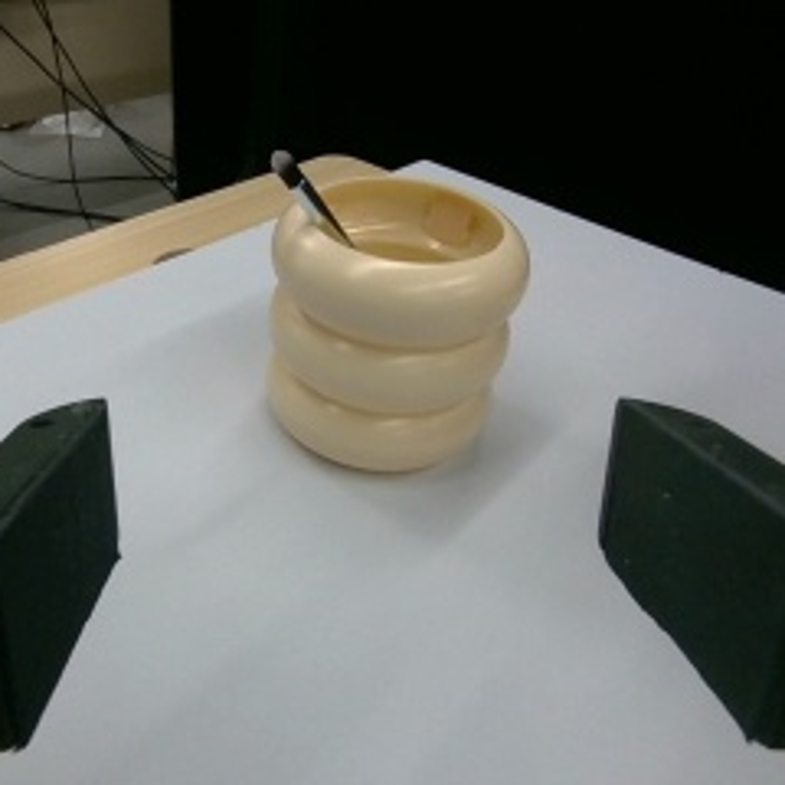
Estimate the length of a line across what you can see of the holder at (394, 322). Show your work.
Physical span ≈ 12.8 cm
Opposite edges: (391, 469), (404, 178)
Span in the image = √((404 − 391)² + (469 − 178)²) = 291 px
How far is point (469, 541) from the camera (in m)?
0.282
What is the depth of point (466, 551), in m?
0.277
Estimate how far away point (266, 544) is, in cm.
27.2
